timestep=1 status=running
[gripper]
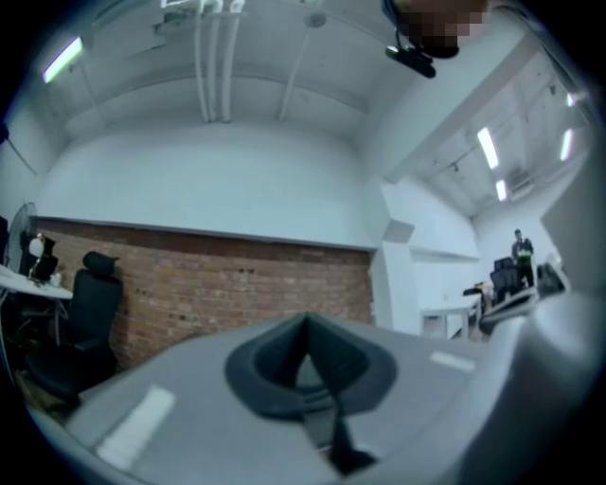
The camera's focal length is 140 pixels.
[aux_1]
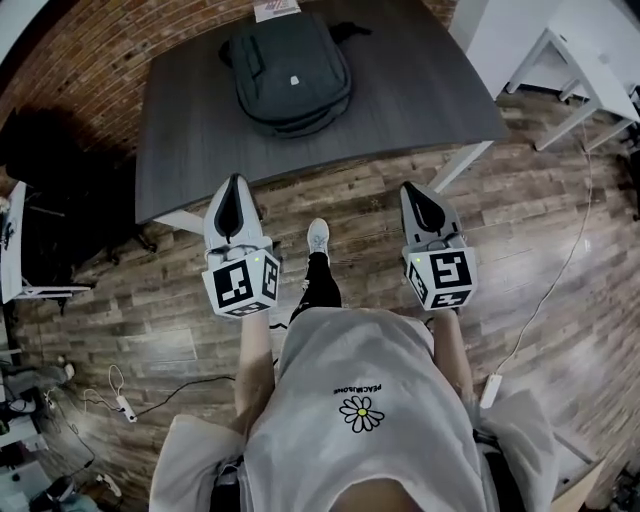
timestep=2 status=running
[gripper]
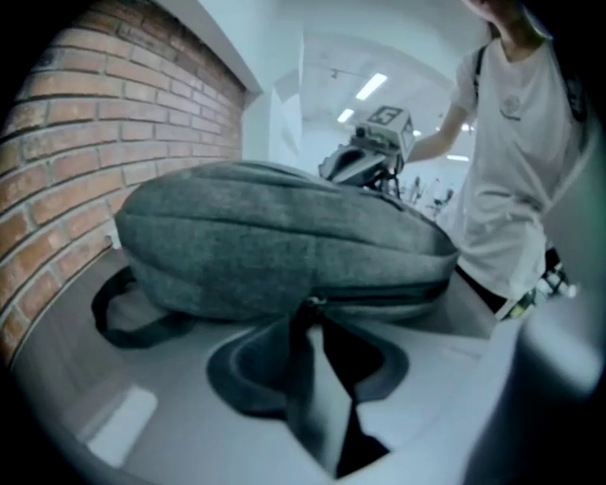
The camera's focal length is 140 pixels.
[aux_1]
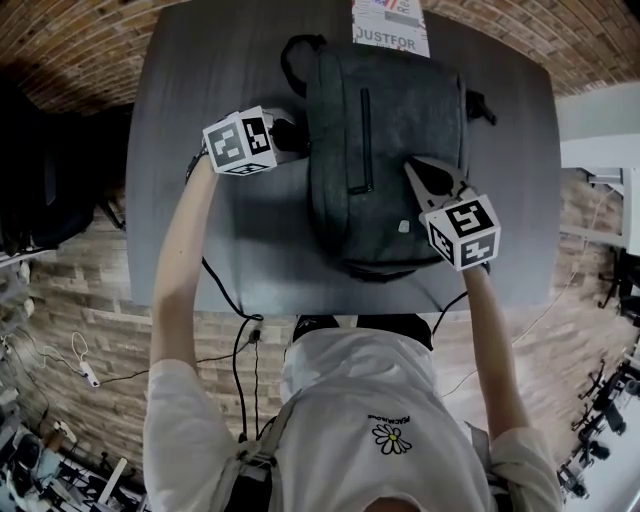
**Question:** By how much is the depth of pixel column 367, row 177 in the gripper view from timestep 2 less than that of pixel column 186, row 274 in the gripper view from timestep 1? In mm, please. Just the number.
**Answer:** 593

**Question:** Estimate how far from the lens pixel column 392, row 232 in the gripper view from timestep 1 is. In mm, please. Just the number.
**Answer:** 1180

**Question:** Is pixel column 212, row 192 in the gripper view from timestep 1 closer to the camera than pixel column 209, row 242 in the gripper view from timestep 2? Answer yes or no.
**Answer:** no

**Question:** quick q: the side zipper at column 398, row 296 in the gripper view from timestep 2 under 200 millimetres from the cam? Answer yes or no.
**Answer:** yes

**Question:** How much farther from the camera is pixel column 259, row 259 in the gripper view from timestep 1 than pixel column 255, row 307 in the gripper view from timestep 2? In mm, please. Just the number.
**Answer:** 899

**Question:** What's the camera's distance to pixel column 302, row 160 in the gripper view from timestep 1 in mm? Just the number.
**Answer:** 1319

